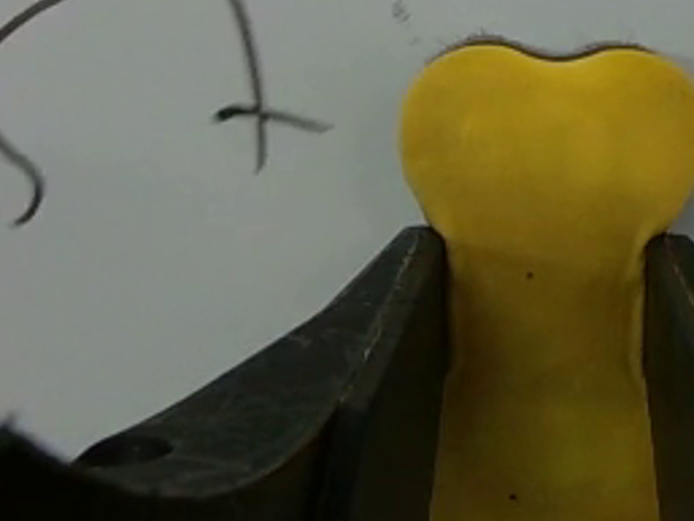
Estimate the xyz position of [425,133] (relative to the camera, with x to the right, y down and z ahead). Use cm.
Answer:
(1.0, -1.6, 13.5)

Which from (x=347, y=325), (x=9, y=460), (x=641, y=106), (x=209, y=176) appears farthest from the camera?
(x=209, y=176)

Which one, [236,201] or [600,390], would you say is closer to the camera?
[600,390]

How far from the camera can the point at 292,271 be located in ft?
0.553

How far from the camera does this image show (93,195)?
16.8cm

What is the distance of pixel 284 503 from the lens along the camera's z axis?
0.068 m

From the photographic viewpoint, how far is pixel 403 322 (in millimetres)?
112

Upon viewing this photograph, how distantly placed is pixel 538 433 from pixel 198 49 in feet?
0.236

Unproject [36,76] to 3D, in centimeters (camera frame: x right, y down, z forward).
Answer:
(-4.4, -2.7, 16.2)

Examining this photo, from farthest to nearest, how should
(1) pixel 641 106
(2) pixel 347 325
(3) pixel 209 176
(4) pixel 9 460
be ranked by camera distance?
(3) pixel 209 176 > (1) pixel 641 106 > (2) pixel 347 325 > (4) pixel 9 460

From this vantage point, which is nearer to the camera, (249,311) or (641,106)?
(641,106)

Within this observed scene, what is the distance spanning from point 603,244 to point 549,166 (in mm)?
12

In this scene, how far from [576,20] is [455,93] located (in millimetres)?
26

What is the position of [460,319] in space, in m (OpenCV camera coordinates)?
(0.015, 0.008, 0.141)

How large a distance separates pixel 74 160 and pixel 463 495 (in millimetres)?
75

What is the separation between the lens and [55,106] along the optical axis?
0.163 meters

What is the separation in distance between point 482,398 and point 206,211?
0.052 meters

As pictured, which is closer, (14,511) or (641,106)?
(14,511)

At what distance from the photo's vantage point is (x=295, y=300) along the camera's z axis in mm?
170

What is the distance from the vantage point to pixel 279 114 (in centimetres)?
15.9

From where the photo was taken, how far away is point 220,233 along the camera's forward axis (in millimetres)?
168

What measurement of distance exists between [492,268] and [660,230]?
0.022 metres

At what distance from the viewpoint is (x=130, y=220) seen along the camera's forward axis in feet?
0.554
